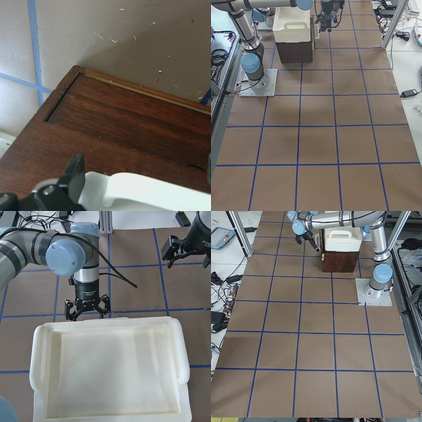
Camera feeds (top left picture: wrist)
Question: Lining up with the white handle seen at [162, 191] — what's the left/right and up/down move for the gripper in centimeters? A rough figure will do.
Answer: right 2 / down 4

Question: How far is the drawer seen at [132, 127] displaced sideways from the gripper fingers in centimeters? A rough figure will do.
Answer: left 1

